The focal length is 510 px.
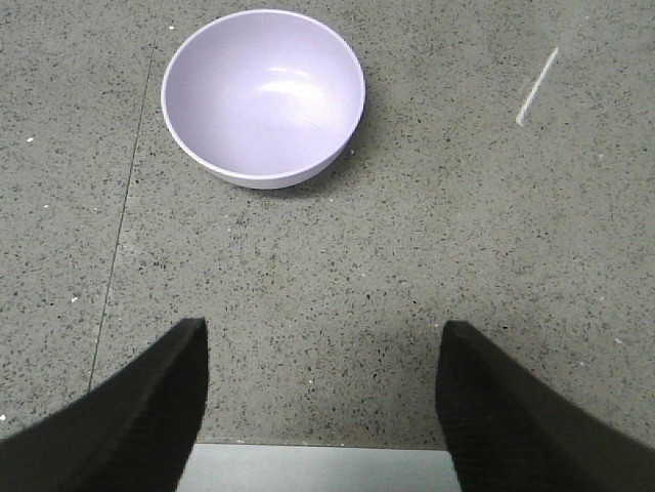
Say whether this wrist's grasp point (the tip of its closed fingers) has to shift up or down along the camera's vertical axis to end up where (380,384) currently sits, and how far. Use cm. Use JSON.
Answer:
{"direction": "down", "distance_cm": 6.7}

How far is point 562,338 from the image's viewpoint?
1.092 ft

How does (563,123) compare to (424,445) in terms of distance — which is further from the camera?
(563,123)

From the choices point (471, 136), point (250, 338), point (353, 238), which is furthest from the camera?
point (471, 136)

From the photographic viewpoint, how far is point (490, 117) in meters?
0.397

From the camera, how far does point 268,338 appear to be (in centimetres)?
33.1

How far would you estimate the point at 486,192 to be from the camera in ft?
1.221

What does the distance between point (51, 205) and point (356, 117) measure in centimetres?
22.4

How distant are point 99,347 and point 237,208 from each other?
0.127m

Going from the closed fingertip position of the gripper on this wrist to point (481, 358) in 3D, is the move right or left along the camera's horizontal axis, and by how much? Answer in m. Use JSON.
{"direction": "right", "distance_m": 0.029}

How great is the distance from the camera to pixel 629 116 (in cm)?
39.9

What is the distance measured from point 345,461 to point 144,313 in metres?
0.158

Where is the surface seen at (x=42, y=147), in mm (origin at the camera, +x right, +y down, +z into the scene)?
(-211, -62, 381)

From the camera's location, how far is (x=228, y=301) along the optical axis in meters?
0.339

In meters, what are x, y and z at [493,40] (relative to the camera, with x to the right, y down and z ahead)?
(0.139, -0.158, 0.425)

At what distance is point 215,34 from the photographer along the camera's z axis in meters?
0.356

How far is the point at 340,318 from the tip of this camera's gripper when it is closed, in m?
0.218

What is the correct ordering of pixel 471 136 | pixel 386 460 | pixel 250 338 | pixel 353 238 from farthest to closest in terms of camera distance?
pixel 471 136
pixel 353 238
pixel 250 338
pixel 386 460

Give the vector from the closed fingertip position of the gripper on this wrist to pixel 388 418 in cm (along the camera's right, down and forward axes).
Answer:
(3.8, 8.6, 19.4)

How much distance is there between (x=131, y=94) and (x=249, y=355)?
22.4cm

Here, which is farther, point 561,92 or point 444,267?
point 561,92

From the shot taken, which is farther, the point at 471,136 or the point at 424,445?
the point at 471,136

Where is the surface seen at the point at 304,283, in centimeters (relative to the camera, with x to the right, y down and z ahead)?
(-1.5, 3.6, 34.5)

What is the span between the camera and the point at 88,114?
0.392 metres

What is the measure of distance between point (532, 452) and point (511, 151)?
34.3 centimetres

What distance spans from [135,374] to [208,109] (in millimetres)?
304

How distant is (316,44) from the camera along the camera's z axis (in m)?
0.361
